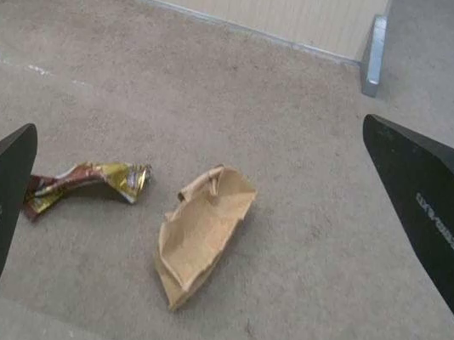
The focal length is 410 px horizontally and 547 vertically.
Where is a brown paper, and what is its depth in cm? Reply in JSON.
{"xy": [195, 232], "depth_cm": 57.2}
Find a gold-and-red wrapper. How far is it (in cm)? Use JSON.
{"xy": [124, 177], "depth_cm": 61.9}
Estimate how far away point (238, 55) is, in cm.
105.9
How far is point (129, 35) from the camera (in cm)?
103.8
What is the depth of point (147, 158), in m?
0.721
